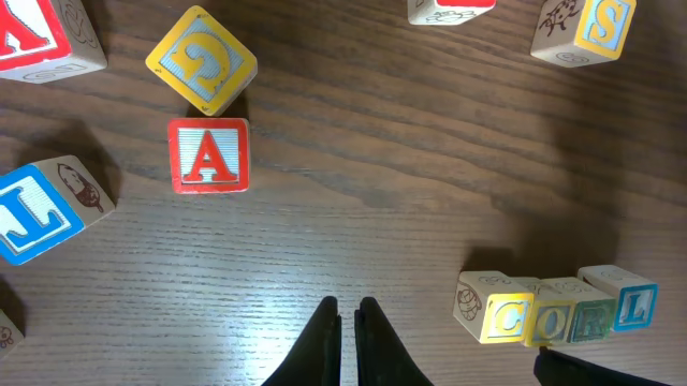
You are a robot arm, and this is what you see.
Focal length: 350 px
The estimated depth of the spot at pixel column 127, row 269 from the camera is 170 mm.
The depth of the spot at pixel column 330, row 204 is 187 mm.
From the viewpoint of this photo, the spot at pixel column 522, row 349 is 241 mm away.
